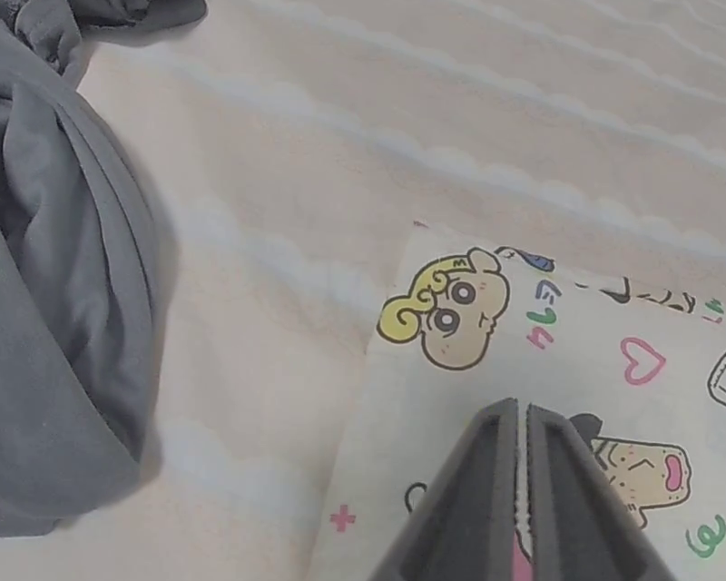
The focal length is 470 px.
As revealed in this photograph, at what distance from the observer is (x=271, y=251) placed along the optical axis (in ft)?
0.620

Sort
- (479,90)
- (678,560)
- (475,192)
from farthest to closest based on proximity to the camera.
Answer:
1. (479,90)
2. (475,192)
3. (678,560)

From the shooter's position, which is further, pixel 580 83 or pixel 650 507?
pixel 580 83

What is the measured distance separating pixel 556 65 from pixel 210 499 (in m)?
0.291

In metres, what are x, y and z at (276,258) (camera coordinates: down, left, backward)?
(-0.012, 0.033, -0.188)

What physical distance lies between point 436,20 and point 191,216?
19.6 centimetres

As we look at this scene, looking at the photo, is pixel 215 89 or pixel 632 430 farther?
pixel 215 89

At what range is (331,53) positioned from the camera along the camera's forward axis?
9.56 inches

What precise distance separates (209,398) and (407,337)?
7.0cm

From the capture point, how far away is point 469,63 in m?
0.253

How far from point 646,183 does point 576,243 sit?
0.231 ft

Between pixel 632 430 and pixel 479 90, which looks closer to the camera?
pixel 632 430

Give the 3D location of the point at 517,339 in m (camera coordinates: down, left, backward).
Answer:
(0.020, -0.056, -0.173)

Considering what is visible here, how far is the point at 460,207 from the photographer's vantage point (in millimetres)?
205

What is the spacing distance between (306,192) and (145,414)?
0.339 feet

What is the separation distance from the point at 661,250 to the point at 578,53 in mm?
162

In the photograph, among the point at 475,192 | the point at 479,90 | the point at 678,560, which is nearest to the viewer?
the point at 678,560

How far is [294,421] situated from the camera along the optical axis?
164mm

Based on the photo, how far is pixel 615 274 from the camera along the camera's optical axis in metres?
0.196

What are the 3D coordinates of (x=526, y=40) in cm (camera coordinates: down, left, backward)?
(-16.5, -10.3, -27.0)

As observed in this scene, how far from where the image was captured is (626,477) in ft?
0.518

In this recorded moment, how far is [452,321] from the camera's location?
0.569 ft

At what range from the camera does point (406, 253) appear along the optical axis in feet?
0.604
